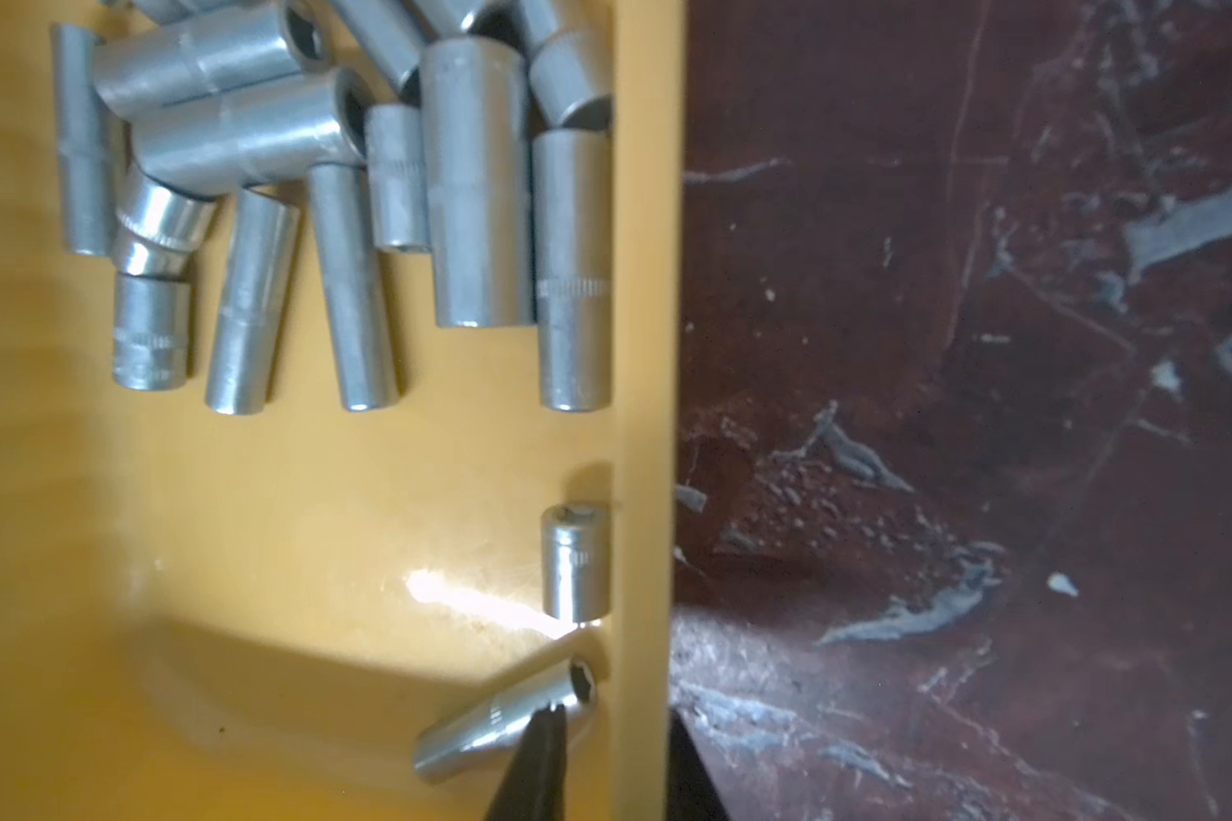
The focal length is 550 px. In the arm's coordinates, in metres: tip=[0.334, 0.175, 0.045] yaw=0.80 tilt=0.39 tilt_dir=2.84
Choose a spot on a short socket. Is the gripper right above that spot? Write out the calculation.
Short socket: pixel (575, 565)
Where the gripper would land: (633, 643)
Offset right in the picture ≈ -0.009 m
Offset up in the picture ≈ 0.022 m
Picture right, in the arm's axes = (cos(yaw), sin(yaw)) = (cos(0.80), sin(0.80)) = (0.697, 0.717)
Picture up, in the arm's axes = (-sin(yaw), cos(yaw)) = (-0.717, 0.697)
Move = offset right · picture right + offset up · picture up = -0.009 · (0.697, 0.717) + 0.022 · (-0.717, 0.697) = (-0.022, 0.009) m
Goal = tip + move = (0.334, 0.175) + (-0.022, 0.009) = (0.312, 0.184) m
Length of the move = √((-0.022)² + 0.009²) = 0.024 m
Lined up (within 0.02 m)? 0.024 ≥ 0.02, so no
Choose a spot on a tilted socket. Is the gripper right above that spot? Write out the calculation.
Tilted socket: pixel (467, 742)
Where the gripper would land: (633, 643)
Offset right in the picture ≈ -0.038 m
Offset up in the picture ≈ -0.023 m
Picture right, in the arm's axes = (cos(yaw), sin(yaw)) = (cos(0.80), sin(0.80)) = (0.697, 0.717)
Picture up, in the arm's axes = (-sin(yaw), cos(yaw)) = (-0.717, 0.697)
Move = offset right · picture right + offset up · picture up = -0.038 · (0.697, 0.717) + (-0.023) · (-0.717, 0.697) = (-0.010, -0.043) m
Goal = tip + move = (0.334, 0.175) + (-0.010, -0.043) = (0.324, 0.132) m
Length of the move = √((-0.010)² + (-0.043)²) = 0.044 m
Lined up (within 0.02 m)? 0.044 ≥ 0.02, so no
